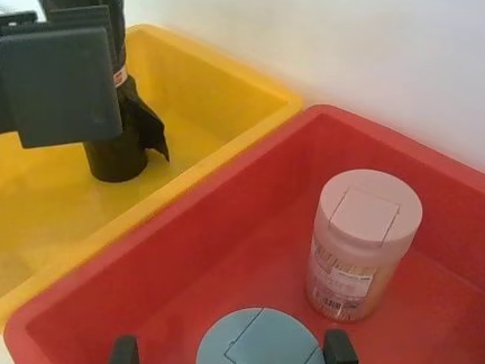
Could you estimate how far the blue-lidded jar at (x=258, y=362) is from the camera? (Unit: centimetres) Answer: 15.9
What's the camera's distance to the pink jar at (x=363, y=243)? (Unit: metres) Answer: 0.206
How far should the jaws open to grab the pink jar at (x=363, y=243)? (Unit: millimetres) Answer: 47
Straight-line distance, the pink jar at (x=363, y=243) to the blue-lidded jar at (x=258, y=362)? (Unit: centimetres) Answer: 8.4
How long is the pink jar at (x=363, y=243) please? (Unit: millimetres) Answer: 86
